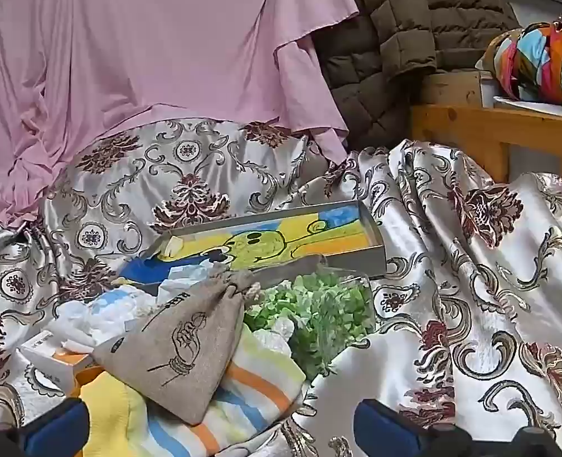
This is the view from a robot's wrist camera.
Between the spot at pixel (235, 428) and the spot at pixel (449, 101), which is further from where the shot was taken?
The spot at pixel (449, 101)
Of the two, the spot at pixel (519, 50) and the spot at pixel (14, 164), which one is farther back?
The spot at pixel (14, 164)
Please compute the straight-line distance between the spot at pixel (519, 50) and the spot at pixel (14, 164).
48 inches
Give the 3D distance separating the spot at pixel (116, 6) and the spot at pixel (144, 107).
16 inches
Compute the depth of the spot at pixel (116, 6) in camera coordinates.
42 inches
